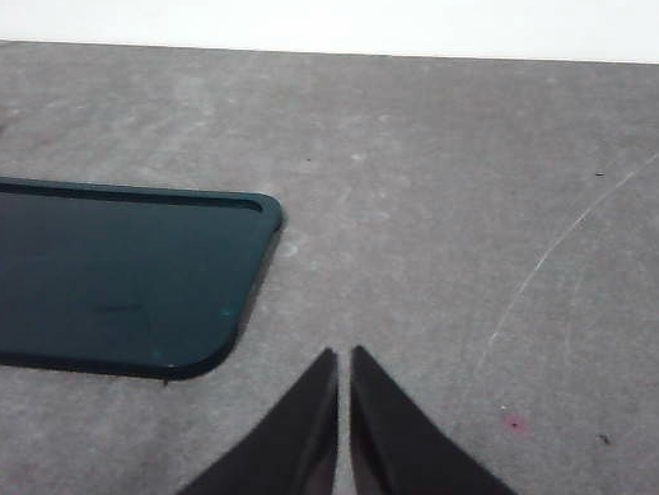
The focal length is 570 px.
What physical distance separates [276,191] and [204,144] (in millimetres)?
103

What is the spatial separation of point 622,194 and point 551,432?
23.3cm

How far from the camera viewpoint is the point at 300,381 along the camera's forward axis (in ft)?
0.35

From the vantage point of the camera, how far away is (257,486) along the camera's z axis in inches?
2.91

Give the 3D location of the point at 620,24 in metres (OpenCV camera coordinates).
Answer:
(0.322, -0.247, 0.624)

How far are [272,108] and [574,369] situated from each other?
37.3cm

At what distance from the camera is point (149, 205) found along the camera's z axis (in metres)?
0.40

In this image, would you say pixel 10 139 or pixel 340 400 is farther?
pixel 10 139

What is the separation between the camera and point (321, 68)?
2.119 ft

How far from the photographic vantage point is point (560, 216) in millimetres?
385

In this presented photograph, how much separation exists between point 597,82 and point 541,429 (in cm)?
47.7

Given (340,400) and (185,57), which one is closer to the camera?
(340,400)

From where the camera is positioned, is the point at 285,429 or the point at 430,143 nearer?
the point at 285,429

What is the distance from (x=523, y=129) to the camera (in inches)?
19.92

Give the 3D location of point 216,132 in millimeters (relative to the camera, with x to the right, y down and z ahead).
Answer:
(-99, -101, 502)

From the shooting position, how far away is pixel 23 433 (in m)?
0.25

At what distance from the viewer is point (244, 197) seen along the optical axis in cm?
39.5

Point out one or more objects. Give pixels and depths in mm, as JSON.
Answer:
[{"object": "dark tray", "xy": [88, 275], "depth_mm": 332}]
